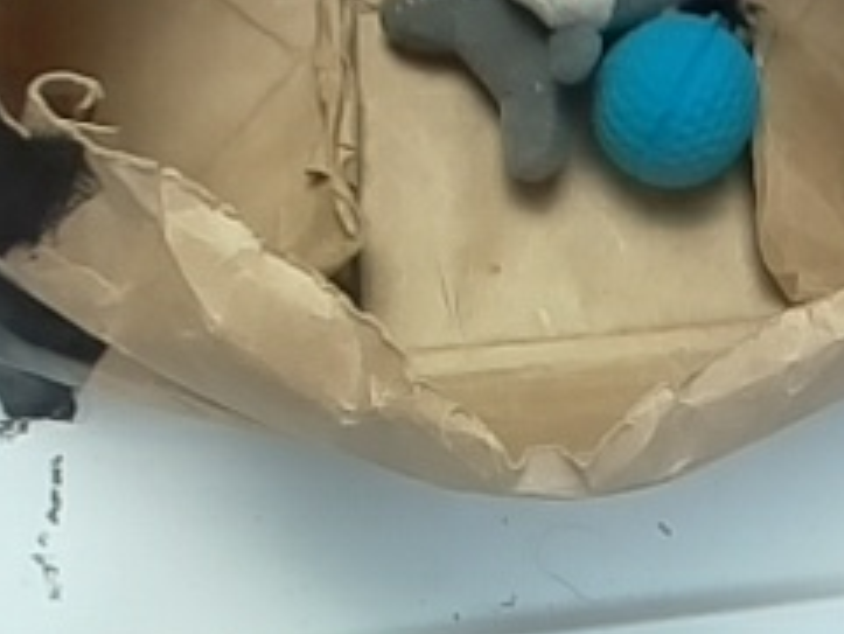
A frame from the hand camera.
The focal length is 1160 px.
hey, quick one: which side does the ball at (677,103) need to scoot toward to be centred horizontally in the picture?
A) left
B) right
A
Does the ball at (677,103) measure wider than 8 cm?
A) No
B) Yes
A
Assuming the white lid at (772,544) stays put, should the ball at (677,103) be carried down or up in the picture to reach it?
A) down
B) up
A
